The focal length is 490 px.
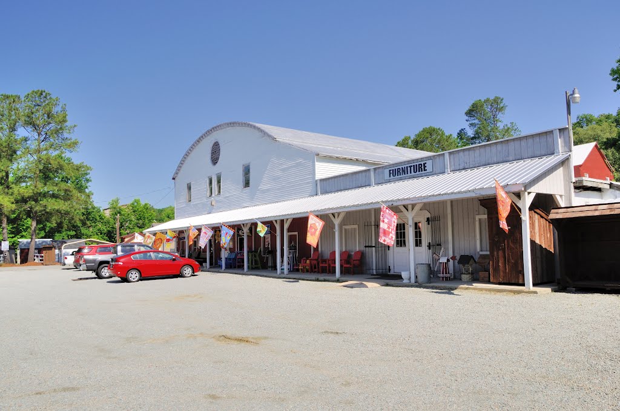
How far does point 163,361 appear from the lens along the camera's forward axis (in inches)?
249

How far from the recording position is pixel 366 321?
29.9 ft

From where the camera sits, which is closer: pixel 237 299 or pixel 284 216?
pixel 237 299

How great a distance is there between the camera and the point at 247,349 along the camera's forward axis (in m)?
6.96

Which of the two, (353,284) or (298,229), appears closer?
(353,284)

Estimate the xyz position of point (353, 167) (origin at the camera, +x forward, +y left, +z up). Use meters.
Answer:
(25.53, -2.27, 1.99)

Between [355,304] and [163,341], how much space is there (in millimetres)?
5131

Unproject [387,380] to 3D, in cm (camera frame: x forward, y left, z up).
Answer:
(530, -83, -188)

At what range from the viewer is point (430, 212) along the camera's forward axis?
699 inches

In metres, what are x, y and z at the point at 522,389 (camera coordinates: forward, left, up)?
(4.85, -2.09, -1.81)

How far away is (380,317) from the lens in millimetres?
9609

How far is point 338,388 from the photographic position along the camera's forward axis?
16.6 ft

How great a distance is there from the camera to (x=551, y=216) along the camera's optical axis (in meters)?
12.7

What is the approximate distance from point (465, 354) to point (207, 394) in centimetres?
335

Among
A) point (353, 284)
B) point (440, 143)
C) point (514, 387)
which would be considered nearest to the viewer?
point (514, 387)

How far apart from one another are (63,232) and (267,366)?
73463 millimetres

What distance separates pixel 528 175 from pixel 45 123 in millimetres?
49420

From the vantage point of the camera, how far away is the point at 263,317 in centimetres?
1001

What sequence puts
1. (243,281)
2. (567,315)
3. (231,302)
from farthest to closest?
(243,281)
(231,302)
(567,315)

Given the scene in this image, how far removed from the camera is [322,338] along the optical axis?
7.67 metres

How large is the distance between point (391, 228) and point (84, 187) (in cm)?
6682

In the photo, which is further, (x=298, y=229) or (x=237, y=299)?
(x=298, y=229)

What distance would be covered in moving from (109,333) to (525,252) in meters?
9.75
